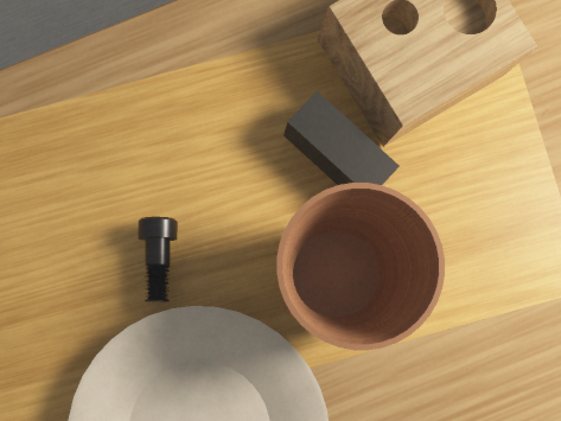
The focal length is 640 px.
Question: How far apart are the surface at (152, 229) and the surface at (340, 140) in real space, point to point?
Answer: 13 cm

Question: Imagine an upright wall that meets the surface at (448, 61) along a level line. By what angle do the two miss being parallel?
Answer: 90°

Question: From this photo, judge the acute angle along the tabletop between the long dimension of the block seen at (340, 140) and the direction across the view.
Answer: 42°

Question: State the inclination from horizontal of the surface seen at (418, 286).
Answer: 80°

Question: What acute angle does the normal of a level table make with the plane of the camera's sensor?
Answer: 80°

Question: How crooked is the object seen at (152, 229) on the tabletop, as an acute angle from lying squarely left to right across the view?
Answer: 90°

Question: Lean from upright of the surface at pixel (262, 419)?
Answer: 89°

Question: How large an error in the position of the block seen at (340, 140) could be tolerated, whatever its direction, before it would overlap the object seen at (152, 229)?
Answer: 9 cm

